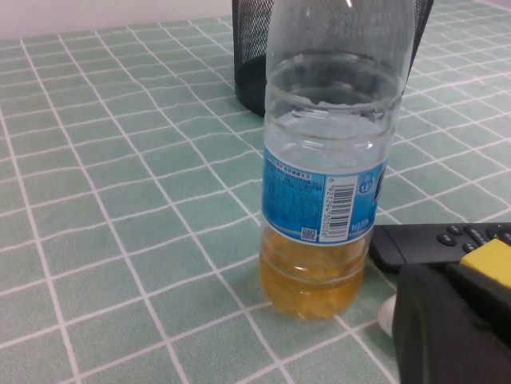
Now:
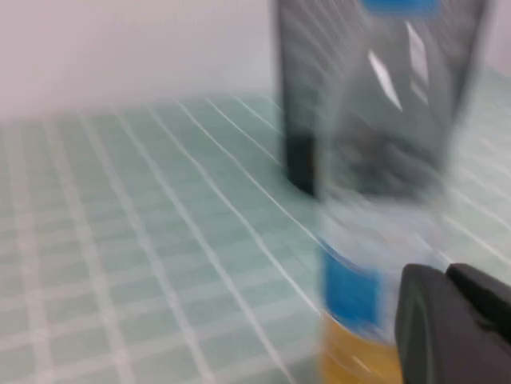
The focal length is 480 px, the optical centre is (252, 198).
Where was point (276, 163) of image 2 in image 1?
[231, 88]
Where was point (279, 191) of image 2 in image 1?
[231, 116]
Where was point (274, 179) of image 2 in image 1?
[226, 104]
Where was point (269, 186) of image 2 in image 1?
[221, 111]
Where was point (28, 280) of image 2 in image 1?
out of view
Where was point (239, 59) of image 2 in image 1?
out of view
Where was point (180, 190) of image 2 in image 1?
[125, 117]
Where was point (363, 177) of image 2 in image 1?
[312, 82]
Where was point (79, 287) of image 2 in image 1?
[16, 219]
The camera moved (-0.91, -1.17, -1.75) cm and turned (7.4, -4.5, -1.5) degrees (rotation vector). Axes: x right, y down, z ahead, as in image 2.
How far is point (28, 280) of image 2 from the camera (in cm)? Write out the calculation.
Match in image 1: out of view, so can't triangulate
Depth by eye ≈ 38.0 cm
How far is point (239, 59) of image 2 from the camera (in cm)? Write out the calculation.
Match in image 1: out of view, so can't triangulate
Depth by eye ≈ 76.3 cm
